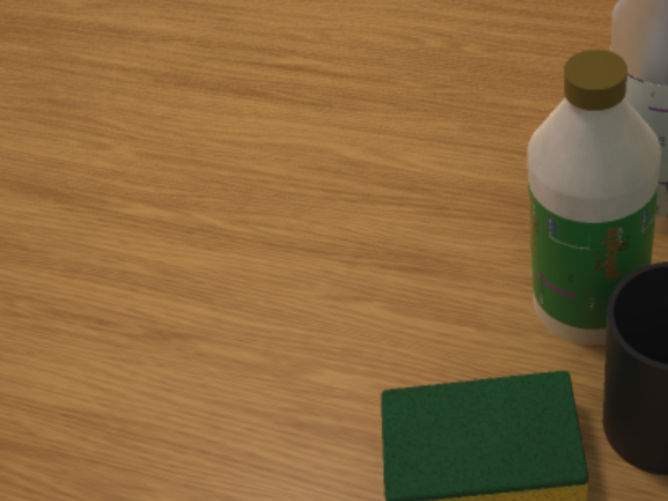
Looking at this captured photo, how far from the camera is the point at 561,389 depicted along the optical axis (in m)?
0.544

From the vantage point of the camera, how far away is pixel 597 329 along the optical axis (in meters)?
0.581

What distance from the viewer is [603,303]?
0.564 metres

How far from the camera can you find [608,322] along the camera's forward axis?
0.485 meters

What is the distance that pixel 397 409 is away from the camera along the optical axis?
55.5 cm

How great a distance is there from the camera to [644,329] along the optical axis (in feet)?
1.762

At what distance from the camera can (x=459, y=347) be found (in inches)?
23.94

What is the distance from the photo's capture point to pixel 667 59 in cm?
53.9
